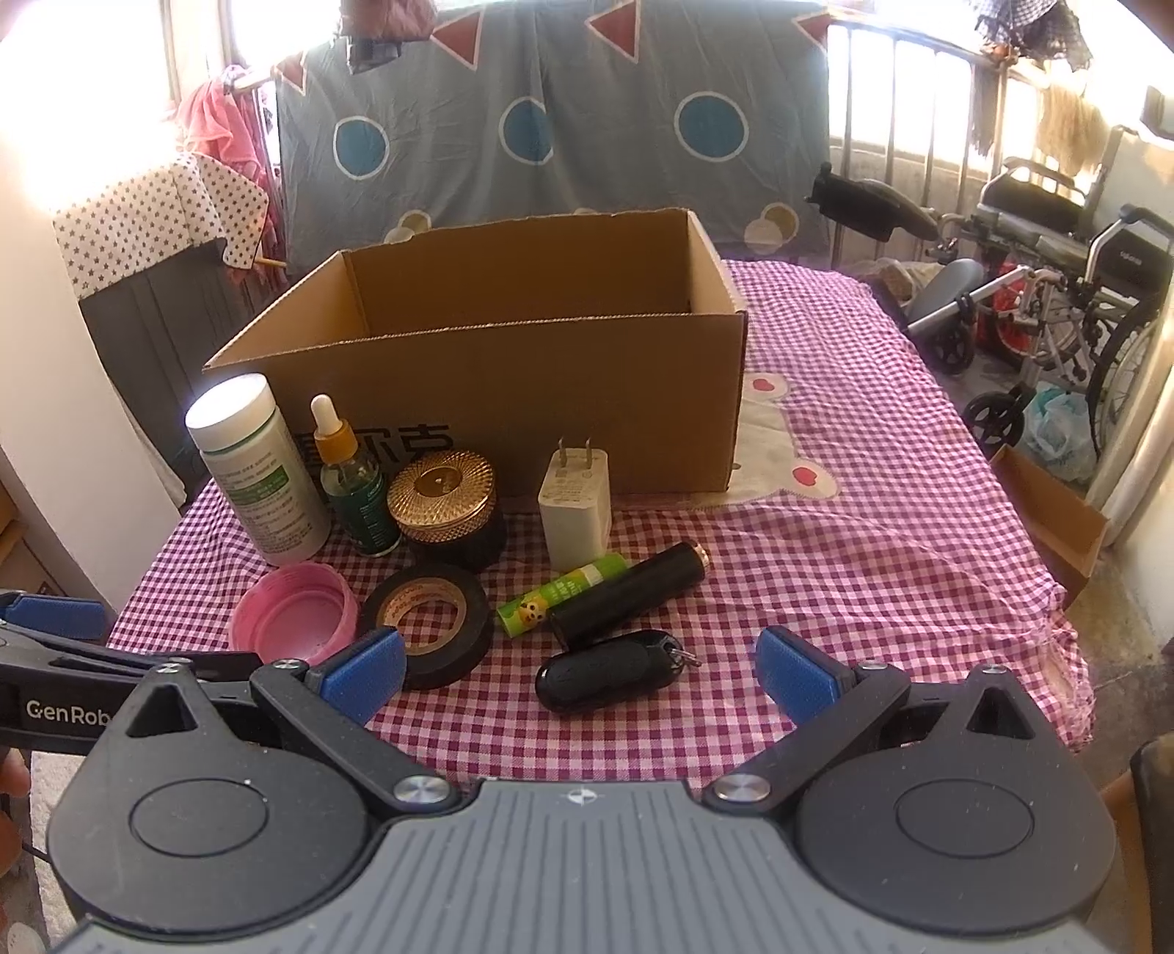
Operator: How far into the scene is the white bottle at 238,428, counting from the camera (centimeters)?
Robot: 23.0
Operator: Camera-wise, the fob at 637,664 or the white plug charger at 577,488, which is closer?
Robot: fob
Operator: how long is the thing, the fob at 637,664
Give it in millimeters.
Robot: 63
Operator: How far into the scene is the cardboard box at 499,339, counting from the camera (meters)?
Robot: 0.242
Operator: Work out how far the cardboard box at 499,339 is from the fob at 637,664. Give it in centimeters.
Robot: 15.5
